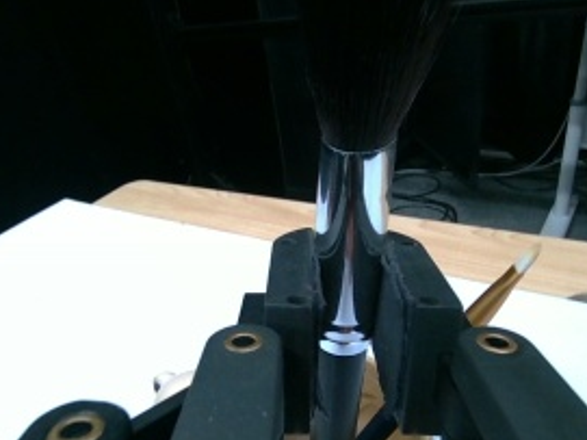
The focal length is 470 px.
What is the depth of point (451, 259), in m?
0.362
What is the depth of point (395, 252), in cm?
9.5
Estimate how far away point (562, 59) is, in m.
1.491
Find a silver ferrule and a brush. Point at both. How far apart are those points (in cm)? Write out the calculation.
Silver ferrule: pixel (351, 204), depth ≈ 8.7 cm
Brush: pixel (364, 81), depth ≈ 7.0 cm
Difference across the image ≈ 1.7 cm
Depth difference = 8.7 − 7.0 = 1.7 cm
Total distance = √(difference across the image² + depth difference²) = √(1.7² + 1.7²) = 2.4 cm
